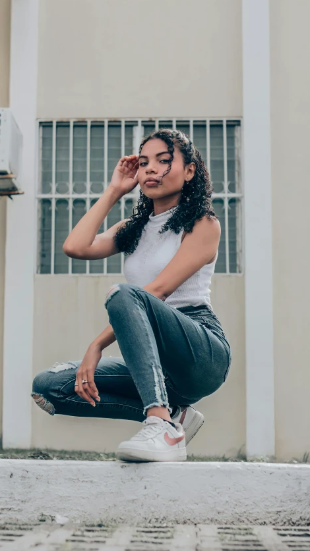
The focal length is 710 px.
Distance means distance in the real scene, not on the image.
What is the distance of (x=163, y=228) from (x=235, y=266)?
302cm

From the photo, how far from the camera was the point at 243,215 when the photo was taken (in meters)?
5.50

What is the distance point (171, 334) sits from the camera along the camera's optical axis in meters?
2.28

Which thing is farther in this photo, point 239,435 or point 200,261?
point 239,435

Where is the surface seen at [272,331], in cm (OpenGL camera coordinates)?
(90, -43, -537)

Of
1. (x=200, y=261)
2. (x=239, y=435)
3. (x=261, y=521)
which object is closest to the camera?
(x=261, y=521)

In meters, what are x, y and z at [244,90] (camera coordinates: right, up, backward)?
(0.70, 1.46, -5.57)

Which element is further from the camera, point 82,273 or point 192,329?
point 82,273

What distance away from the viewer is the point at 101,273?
5570 millimetres

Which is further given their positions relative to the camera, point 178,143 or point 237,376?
point 237,376

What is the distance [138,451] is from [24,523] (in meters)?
0.40

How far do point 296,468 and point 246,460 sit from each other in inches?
127

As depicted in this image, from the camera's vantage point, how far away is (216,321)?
2510mm

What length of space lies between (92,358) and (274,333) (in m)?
3.23

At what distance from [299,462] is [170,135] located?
3.31 meters

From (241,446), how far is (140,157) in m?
3.20

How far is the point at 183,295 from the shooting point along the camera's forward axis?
2.54m

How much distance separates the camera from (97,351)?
2390mm

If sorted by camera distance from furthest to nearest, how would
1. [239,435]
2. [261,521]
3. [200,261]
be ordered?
[239,435]
[200,261]
[261,521]

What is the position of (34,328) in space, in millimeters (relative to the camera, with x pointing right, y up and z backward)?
(-935, -415, -5478)

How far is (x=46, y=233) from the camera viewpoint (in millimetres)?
5679

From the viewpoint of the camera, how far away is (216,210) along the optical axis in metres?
5.64

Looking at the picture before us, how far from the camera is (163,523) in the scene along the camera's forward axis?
2.06 metres
